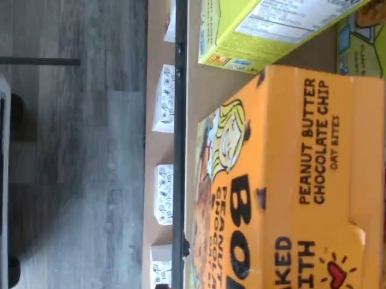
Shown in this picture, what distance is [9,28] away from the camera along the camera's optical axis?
95.1cm

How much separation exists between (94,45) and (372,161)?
95.9 cm

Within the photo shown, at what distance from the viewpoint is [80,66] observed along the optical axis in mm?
974

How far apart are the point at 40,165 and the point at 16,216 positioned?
0.139m

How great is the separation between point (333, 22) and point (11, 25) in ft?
3.215

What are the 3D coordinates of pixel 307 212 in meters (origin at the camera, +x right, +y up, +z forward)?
(0.039, -0.022, 0.131)

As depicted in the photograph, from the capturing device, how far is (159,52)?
3.082 ft

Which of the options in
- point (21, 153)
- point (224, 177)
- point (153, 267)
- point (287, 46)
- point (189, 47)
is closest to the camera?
point (224, 177)

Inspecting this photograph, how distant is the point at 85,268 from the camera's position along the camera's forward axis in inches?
36.91

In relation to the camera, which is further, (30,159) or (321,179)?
(30,159)

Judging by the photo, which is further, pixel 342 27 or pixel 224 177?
pixel 342 27

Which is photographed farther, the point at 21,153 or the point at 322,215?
the point at 21,153

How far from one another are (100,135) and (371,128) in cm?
89.5

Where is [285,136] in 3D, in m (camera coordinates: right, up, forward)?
(0.032, 0.005, 0.132)

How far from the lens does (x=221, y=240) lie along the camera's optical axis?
0.174m

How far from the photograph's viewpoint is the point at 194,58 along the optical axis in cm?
28.2

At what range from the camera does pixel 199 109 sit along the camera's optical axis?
0.920 feet

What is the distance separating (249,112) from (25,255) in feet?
3.067

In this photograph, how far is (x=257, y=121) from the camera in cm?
13.8

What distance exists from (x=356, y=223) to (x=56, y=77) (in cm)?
95.7

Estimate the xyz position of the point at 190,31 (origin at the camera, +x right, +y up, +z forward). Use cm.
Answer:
(-0.6, 9.3, 28.4)

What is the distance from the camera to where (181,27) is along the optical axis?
0.311 m

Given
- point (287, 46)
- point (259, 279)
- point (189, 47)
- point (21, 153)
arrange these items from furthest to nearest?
point (21, 153), point (189, 47), point (287, 46), point (259, 279)
